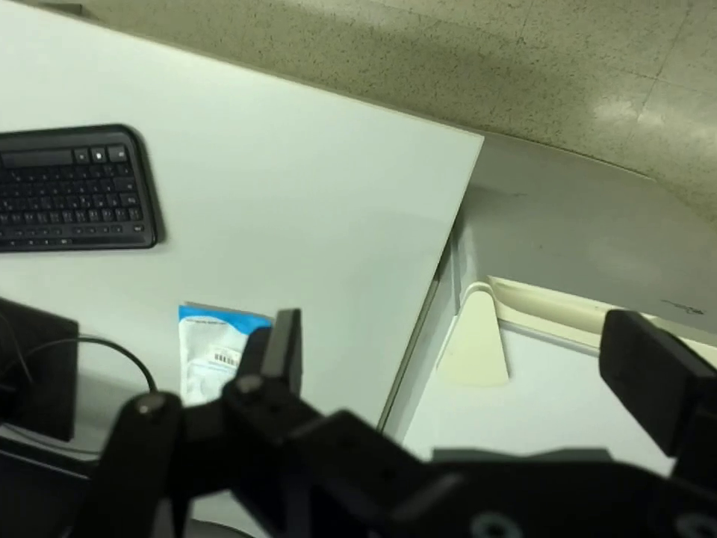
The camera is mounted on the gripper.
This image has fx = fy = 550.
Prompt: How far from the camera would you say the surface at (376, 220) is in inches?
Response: 27.5 inches

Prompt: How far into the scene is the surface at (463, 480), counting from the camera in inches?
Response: 3.2 inches

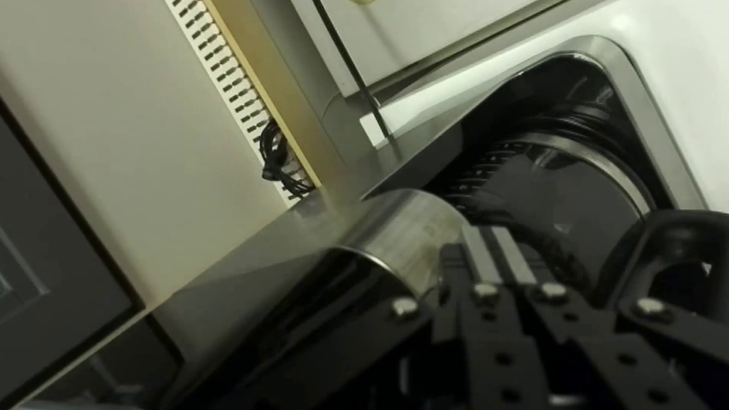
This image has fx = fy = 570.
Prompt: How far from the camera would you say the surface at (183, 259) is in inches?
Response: 22.7 inches

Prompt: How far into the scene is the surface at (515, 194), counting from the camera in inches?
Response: 13.0 inches

